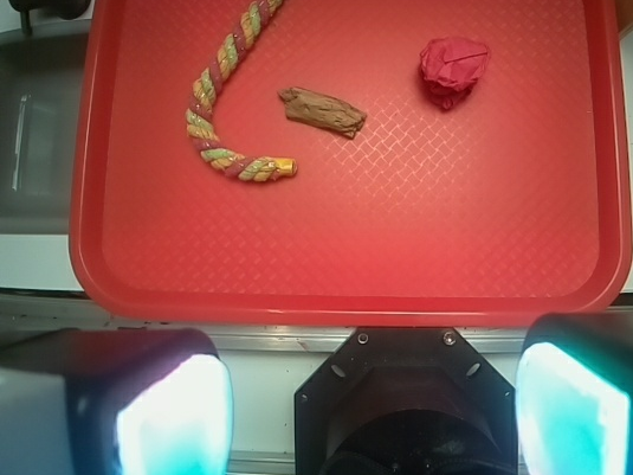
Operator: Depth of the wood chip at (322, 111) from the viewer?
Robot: 0.278 metres
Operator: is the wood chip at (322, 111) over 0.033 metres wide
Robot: no
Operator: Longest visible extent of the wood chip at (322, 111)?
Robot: 0.066 metres
